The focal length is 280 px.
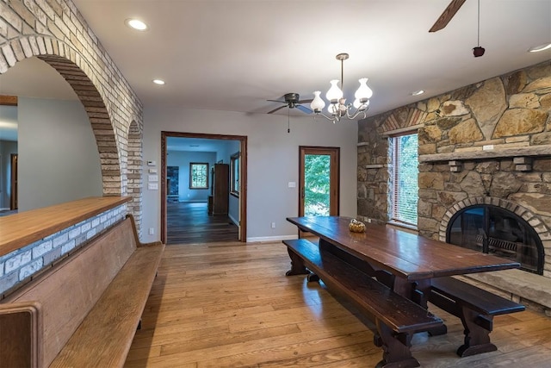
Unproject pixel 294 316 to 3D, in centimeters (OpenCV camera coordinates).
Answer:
(17, 123, 256)

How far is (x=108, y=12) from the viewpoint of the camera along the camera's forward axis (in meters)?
2.04

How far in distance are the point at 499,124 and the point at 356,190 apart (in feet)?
9.94

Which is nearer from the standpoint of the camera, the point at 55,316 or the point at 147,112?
the point at 55,316

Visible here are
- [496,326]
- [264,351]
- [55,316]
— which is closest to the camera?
[55,316]

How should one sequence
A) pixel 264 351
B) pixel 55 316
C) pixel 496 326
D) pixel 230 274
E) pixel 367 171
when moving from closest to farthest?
pixel 55 316
pixel 264 351
pixel 496 326
pixel 230 274
pixel 367 171

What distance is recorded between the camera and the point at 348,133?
233 inches

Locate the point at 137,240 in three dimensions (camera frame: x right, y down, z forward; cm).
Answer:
(-172, 71, 344)

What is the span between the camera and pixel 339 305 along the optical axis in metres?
2.79

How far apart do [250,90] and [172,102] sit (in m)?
1.48

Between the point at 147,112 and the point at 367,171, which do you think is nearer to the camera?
the point at 147,112

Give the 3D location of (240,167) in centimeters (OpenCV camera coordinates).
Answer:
(-69, -32, 545)

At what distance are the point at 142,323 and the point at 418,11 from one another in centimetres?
333

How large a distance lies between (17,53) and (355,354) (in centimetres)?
273

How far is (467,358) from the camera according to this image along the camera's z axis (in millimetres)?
1999

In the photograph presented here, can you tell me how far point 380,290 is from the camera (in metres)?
2.24

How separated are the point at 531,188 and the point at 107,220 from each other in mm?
4395

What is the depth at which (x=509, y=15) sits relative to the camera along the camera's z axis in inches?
80.4

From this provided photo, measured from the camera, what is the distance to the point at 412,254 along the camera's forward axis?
2.04 m

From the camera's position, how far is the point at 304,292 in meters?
3.09

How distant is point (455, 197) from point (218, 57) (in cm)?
350

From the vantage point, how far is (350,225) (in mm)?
2926

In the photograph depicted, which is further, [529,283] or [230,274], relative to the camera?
[230,274]
